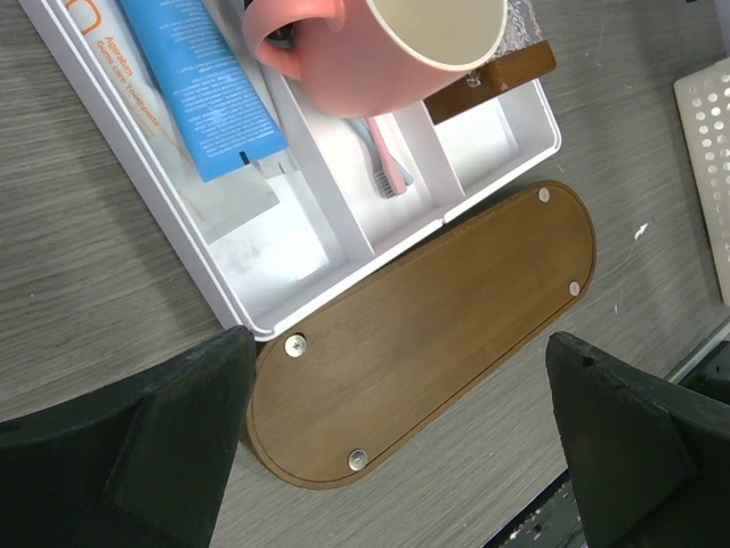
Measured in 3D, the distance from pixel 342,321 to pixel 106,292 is 12 centimetres.
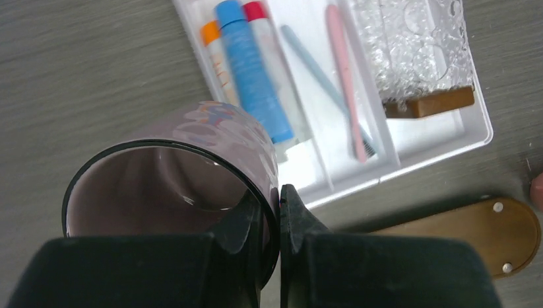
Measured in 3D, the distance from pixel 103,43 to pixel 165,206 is 27 centimetres.
